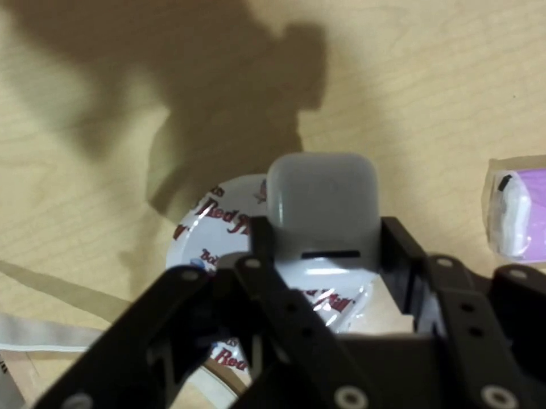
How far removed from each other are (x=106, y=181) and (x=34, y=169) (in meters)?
0.05

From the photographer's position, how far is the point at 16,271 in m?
0.27

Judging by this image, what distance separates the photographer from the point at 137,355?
0.284ft

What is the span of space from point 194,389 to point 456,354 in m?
0.26

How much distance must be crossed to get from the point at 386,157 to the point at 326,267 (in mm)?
152

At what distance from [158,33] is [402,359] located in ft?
0.80

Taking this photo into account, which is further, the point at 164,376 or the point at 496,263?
the point at 496,263

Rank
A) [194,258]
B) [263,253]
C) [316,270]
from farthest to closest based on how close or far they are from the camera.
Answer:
[194,258] → [316,270] → [263,253]

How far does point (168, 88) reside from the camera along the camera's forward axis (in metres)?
0.27

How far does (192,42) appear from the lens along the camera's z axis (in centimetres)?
26.4

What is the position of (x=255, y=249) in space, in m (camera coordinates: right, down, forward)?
(-0.006, 0.015, 0.137)

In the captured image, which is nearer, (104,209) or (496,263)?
(104,209)

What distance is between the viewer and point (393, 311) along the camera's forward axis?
0.30 metres

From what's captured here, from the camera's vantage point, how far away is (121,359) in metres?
0.09

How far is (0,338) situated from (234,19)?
23.6 centimetres

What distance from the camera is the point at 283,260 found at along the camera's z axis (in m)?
0.15

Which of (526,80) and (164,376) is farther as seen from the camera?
(526,80)

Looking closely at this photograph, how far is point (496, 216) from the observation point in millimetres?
295

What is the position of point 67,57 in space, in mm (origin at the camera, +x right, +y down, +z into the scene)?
(-131, -94, 259)

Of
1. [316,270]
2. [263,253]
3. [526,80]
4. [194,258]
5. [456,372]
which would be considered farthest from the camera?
[526,80]

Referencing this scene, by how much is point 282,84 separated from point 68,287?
0.654ft

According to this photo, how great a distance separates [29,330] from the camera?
24.2 cm

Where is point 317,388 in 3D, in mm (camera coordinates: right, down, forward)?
(8, 32, 72)
